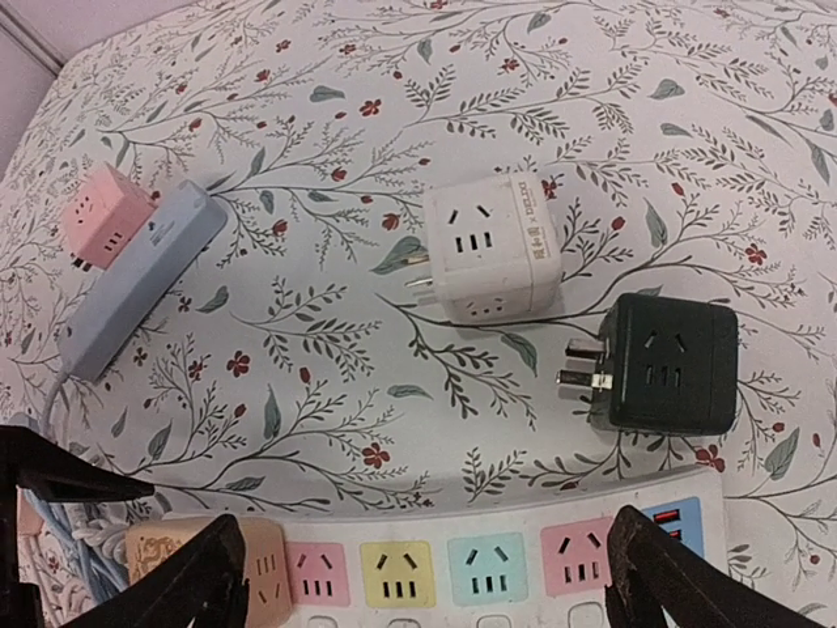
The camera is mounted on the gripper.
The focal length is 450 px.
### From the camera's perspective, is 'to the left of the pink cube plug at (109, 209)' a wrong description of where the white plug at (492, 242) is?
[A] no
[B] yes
[B] yes

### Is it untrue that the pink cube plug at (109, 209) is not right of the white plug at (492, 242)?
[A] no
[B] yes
[A] no

